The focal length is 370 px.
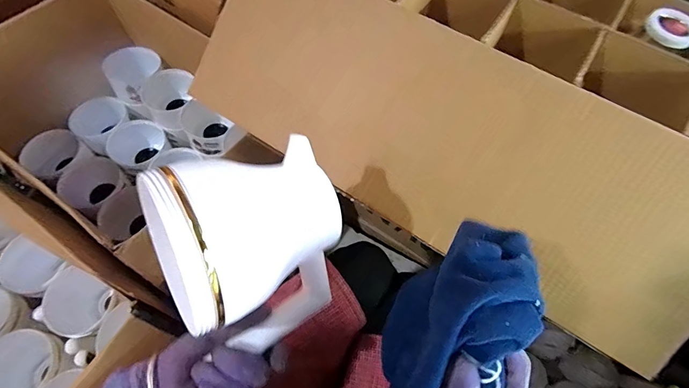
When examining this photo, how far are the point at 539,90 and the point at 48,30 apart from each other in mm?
1041

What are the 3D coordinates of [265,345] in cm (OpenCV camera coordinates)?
(-7.4, 14.3, 34.7)

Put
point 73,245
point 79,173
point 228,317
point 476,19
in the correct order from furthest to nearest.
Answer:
point 79,173
point 73,245
point 476,19
point 228,317

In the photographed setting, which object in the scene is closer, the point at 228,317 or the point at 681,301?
the point at 228,317

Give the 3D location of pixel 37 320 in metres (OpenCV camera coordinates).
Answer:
(-0.593, 0.244, 0.711)

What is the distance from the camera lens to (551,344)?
23.53 inches

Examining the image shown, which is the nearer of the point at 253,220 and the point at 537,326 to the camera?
the point at 537,326

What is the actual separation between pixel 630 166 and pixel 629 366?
0.685 ft

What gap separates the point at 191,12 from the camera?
2.824 feet

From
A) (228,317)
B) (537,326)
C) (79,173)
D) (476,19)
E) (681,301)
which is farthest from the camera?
(79,173)

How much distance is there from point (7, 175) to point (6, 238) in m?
0.130

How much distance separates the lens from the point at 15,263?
77.5 centimetres

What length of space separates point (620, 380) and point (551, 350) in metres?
0.111

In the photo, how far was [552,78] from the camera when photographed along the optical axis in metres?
0.395

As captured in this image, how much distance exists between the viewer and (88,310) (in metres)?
0.797

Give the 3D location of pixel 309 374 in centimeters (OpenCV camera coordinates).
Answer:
(-4.2, 21.3, 43.5)

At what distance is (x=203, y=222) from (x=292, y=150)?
4.16 inches

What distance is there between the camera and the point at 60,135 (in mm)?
955

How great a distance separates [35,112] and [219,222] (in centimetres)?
98.2

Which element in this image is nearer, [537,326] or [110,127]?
[537,326]

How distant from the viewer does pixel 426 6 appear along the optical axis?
1.749 feet

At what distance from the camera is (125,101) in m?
0.947

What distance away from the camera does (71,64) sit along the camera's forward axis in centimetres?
94.3
